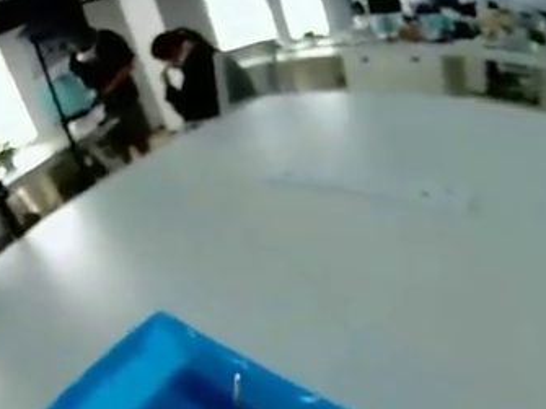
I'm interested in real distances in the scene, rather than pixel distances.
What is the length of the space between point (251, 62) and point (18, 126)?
3034 mm

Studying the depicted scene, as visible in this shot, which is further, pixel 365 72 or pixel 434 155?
pixel 365 72

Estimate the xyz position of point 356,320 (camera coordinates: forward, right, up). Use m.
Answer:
(0.245, 0.064, -0.085)

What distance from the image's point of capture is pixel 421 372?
0.192 m

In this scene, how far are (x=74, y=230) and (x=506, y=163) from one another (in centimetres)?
71.0

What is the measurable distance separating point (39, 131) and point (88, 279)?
3.940 metres

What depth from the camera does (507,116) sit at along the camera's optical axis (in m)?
0.636

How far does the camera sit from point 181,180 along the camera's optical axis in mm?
602

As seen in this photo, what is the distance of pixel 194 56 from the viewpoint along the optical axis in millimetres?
1607

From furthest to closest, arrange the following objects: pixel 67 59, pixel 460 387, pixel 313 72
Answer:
1. pixel 313 72
2. pixel 67 59
3. pixel 460 387

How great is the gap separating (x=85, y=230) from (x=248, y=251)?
33.3 cm

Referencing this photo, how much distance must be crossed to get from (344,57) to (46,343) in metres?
2.621

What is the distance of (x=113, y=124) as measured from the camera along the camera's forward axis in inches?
82.17

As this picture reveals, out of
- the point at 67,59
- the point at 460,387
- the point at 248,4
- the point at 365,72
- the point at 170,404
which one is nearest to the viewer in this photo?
the point at 460,387

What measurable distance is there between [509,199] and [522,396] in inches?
10.47

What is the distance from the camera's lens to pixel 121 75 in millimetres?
2163

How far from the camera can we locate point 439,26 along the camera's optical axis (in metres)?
4.076

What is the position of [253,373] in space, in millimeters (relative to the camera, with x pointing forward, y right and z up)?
(161, -9, -86)

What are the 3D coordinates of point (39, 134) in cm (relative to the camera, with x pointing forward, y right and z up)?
(331.5, -263.2, 96.5)

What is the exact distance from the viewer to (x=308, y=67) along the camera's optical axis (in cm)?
306.5

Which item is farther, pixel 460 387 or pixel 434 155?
pixel 434 155

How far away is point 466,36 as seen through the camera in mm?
3798
